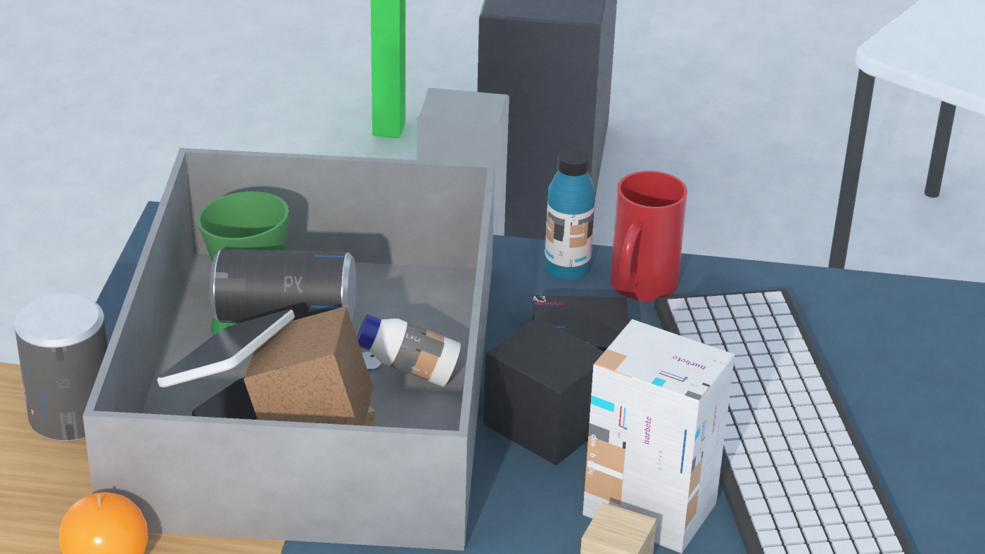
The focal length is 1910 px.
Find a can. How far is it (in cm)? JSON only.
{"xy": [280, 283], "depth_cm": 167.7}
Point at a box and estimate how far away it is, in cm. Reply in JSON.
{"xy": [658, 429], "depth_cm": 149.9}
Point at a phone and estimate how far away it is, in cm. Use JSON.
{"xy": [226, 349], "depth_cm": 154.5}
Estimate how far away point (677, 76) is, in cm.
395.3
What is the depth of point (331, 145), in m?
3.699
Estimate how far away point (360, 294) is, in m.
1.830
